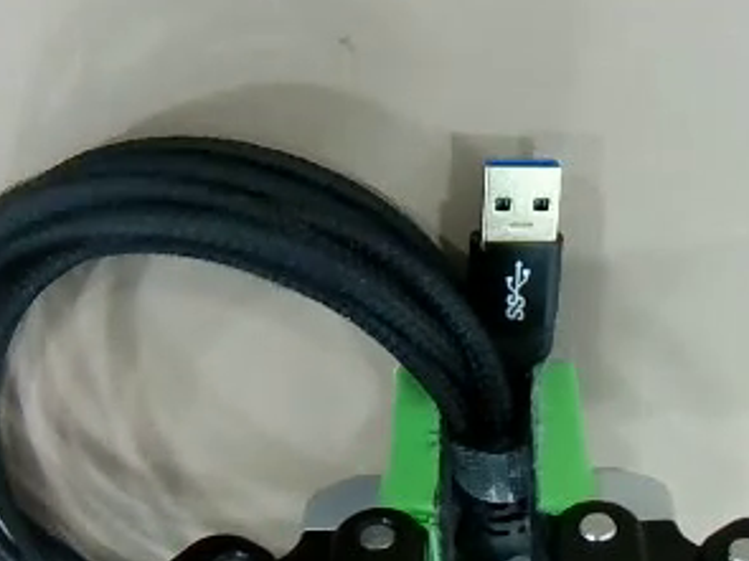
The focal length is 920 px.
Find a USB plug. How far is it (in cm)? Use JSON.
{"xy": [519, 227], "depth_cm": 14.5}
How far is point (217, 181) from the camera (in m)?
0.136
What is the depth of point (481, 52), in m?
0.144
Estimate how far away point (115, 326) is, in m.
0.160
